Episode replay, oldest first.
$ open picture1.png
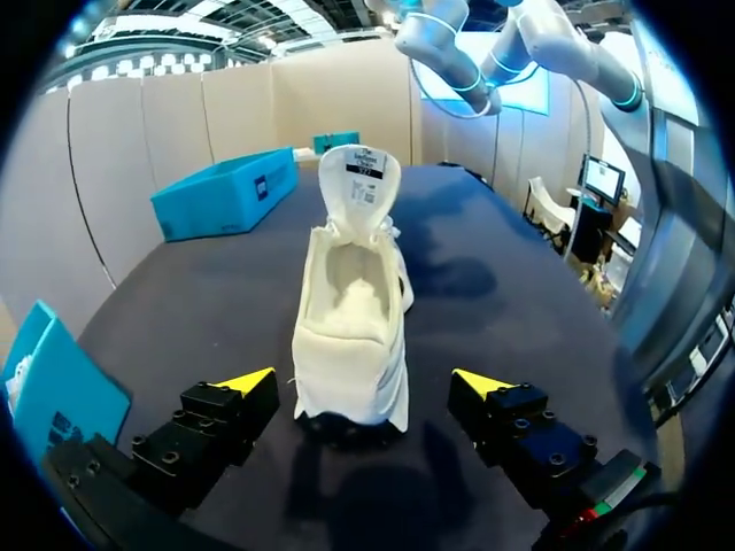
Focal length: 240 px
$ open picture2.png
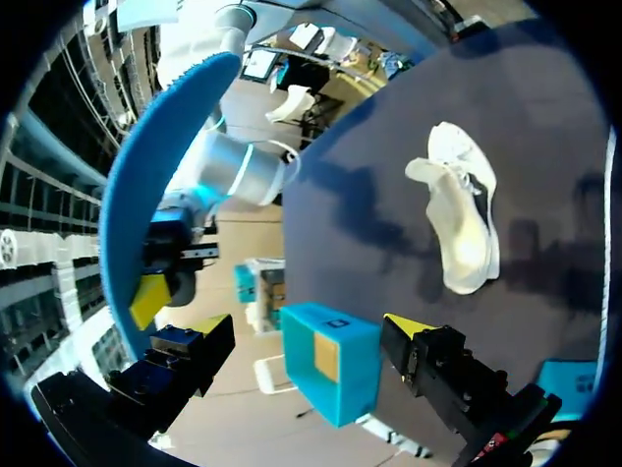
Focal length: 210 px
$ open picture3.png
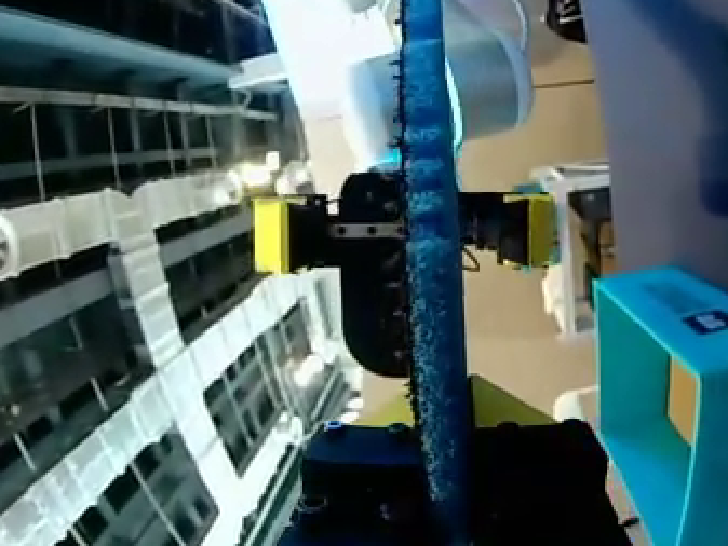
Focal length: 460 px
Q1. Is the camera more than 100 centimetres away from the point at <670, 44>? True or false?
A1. false

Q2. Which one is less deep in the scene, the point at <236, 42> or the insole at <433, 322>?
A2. the insole at <433, 322>

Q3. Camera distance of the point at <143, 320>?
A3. 469.6 centimetres

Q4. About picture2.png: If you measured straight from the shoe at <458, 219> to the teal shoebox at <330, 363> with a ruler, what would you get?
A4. 65.0 centimetres

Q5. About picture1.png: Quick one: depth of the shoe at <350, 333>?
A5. 10.5 centimetres

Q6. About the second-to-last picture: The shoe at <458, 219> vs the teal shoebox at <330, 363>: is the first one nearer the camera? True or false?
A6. true

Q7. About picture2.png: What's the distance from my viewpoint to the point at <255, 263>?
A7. 207.3 centimetres

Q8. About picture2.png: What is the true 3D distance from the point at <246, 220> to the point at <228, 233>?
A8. 25.3 centimetres

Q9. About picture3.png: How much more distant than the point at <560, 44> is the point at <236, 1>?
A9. 454.6 centimetres

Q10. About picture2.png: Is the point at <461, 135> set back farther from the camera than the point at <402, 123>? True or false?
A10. false

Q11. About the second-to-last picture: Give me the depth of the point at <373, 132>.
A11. 50.0 centimetres

